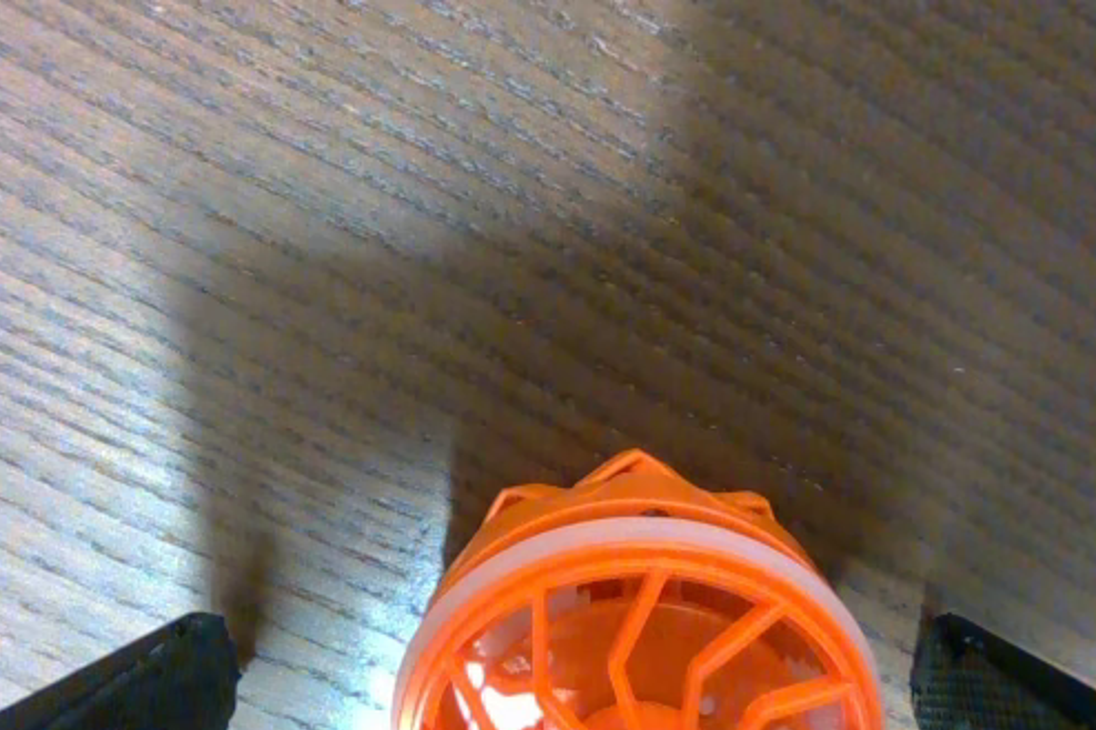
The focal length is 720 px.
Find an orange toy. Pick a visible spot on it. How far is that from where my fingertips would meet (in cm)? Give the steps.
Where the fingertips would meet: pixel (555, 656), depth ≈ 9.5 cm
Orange toy: pixel (637, 657), depth ≈ 7.0 cm
Forward = object depth − fingertip depth = 7.0 − 9.5 = -2.5 cm
Right of the fingertips ≈ 0.8 cm
Down from the fingertips ≈ -0.9 cm
Straight-line distance = √(forward² + right² + down²) = √((-2.5)² + 0.8² + (-0.9)²) = 2.8 cm
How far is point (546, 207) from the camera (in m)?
0.081
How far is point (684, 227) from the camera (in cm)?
8.2
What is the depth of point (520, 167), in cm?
8.0
